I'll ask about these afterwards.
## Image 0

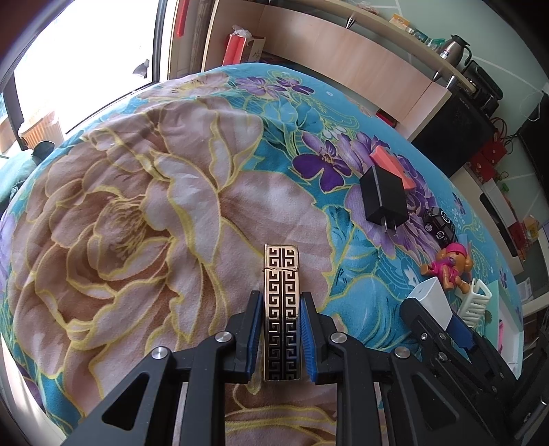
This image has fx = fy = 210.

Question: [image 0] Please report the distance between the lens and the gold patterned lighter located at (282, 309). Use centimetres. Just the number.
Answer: 10.9

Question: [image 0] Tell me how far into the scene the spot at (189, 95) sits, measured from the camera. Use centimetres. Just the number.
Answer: 17.5

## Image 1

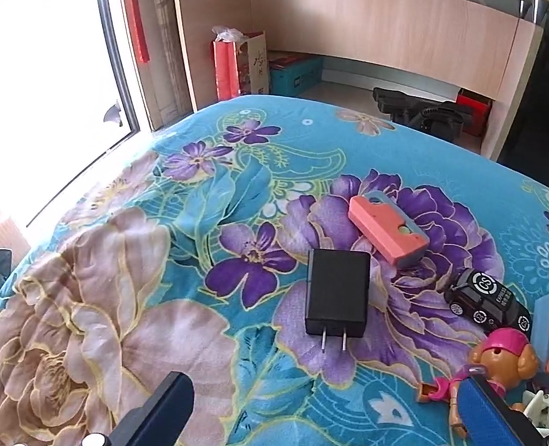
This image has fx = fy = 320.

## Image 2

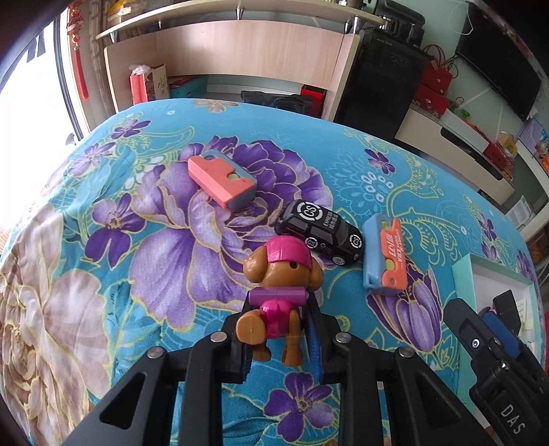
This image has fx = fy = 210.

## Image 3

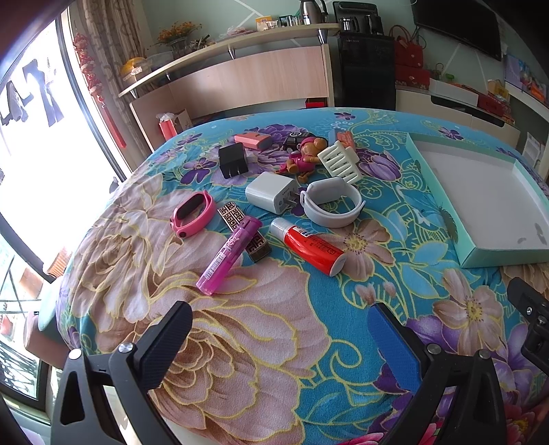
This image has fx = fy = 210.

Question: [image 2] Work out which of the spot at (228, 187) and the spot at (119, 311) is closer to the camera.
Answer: spot at (119, 311)

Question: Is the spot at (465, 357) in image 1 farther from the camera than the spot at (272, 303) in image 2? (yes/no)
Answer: Yes.

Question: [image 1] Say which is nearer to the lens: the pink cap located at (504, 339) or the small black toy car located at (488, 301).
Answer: pink cap

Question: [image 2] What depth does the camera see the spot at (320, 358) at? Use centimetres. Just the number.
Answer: 6.9

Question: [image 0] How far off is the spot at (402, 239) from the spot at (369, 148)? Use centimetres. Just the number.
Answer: 13.7

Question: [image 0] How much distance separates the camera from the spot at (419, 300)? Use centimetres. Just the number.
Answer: 13.1

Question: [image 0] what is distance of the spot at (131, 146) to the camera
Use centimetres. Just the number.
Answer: 12.5

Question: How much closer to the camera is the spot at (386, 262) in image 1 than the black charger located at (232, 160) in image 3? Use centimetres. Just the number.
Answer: 4.6

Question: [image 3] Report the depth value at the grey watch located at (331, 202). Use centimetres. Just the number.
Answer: 22.2

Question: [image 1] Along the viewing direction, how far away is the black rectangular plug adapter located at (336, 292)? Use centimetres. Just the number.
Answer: 18.6

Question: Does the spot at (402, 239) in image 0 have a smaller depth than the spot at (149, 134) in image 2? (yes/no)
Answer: Yes.

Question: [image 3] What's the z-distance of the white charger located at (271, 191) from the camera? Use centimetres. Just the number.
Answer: 21.1

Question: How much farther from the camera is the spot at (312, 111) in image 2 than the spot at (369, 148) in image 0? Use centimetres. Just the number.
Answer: 85.3

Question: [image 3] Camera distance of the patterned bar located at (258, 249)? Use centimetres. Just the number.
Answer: 18.4

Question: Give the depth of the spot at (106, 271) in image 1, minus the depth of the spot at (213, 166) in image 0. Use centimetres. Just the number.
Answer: 8.7

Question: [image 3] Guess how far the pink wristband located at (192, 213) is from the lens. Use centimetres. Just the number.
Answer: 25.2

